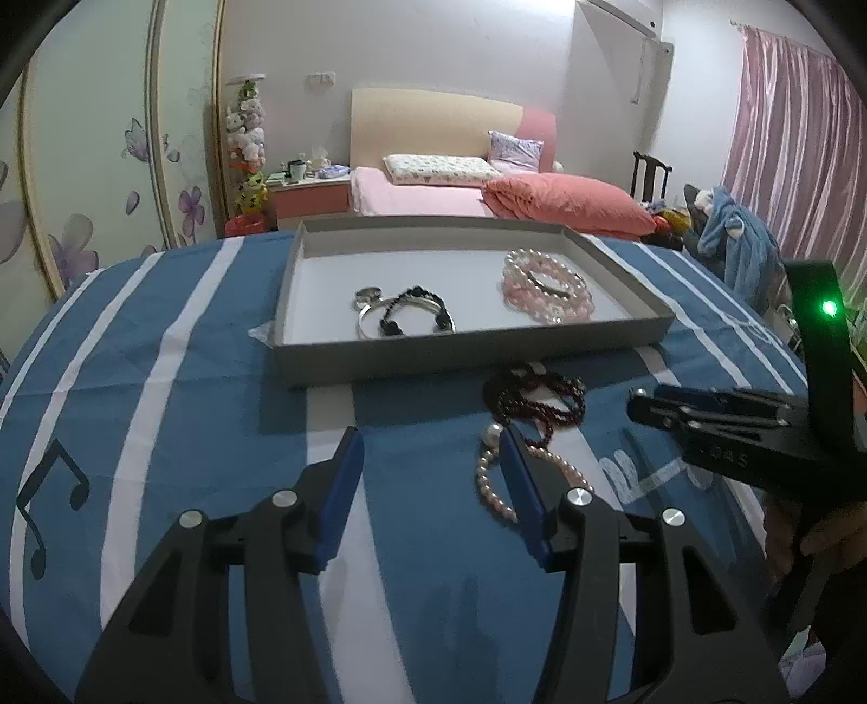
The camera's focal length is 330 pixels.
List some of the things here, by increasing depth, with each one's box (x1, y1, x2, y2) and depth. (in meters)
1. white pearl bracelet: [476, 423, 593, 524]; 0.172 m
2. black bead bracelet: [380, 286, 455, 336]; 0.242 m
3. silver ring: [354, 286, 382, 309]; 0.258 m
4. pink pearl bracelet: [501, 249, 595, 324]; 0.282 m
5. pink blanket: [482, 173, 656, 240]; 1.154 m
6. pink blanket: [352, 167, 493, 217]; 1.483 m
7. white patterned pillow: [383, 154, 501, 187]; 1.622 m
8. wooden nightstand: [268, 174, 352, 230]; 1.674 m
9. black wooden chair: [630, 151, 673, 202]; 1.885 m
10. white patterned pillow: [488, 131, 544, 174]; 1.928 m

